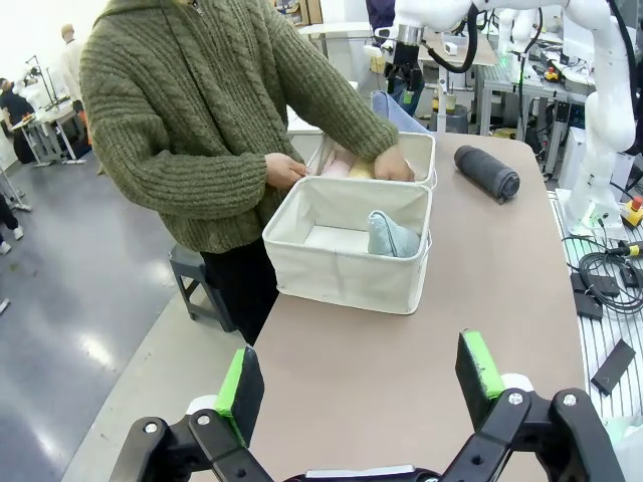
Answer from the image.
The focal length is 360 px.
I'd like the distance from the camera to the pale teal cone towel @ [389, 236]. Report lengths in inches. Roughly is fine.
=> 22 inches
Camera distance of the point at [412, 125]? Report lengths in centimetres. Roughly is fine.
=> 103 centimetres
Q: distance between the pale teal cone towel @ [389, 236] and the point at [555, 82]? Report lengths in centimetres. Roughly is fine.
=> 217 centimetres
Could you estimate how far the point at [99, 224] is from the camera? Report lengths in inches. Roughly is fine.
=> 104 inches
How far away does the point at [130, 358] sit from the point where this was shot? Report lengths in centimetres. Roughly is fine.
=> 165 centimetres
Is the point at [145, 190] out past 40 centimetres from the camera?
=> yes
